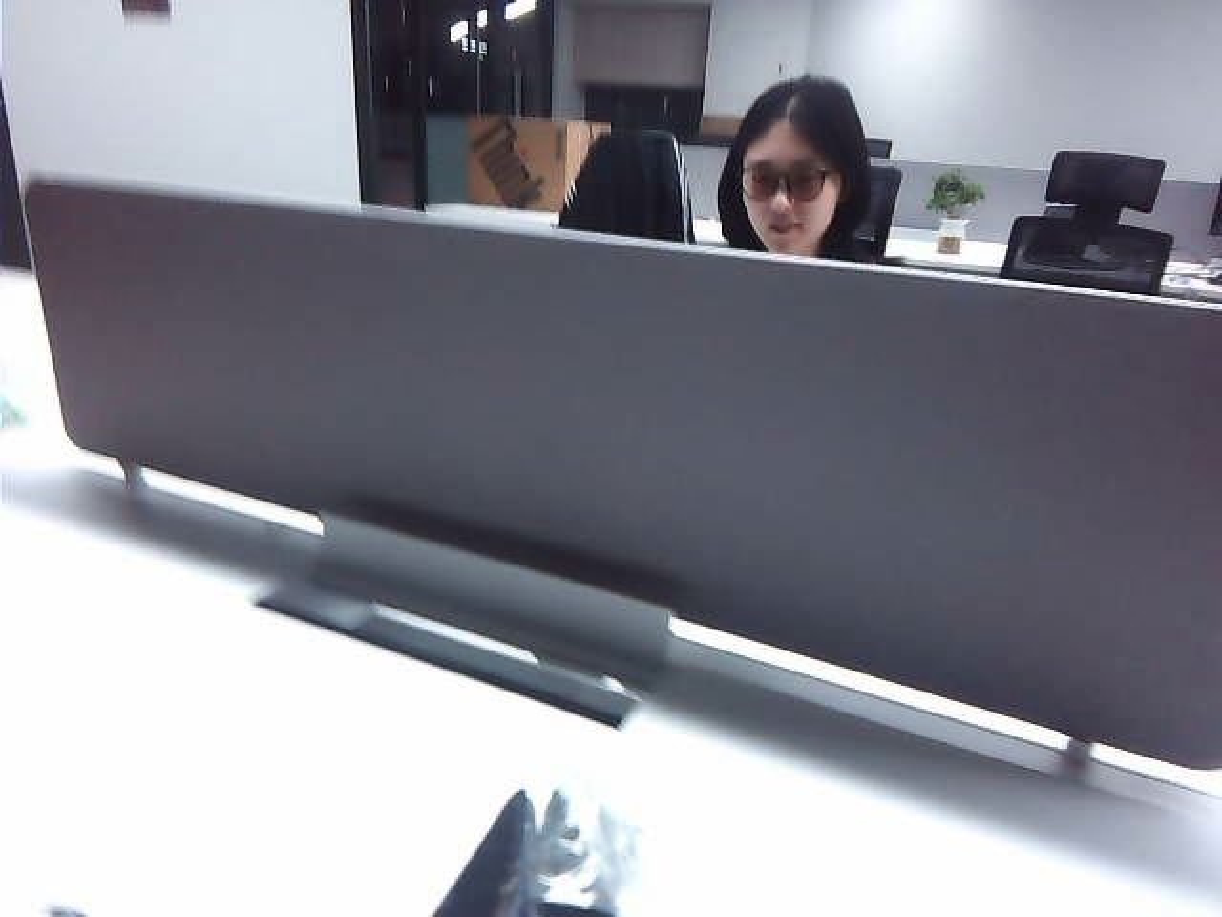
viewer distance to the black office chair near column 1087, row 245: 2556 mm
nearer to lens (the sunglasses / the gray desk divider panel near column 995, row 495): The gray desk divider panel
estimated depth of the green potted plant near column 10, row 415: 1135 mm
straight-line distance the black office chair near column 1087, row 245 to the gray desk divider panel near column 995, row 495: 2341 mm
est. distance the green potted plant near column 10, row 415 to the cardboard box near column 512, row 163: 3291 mm
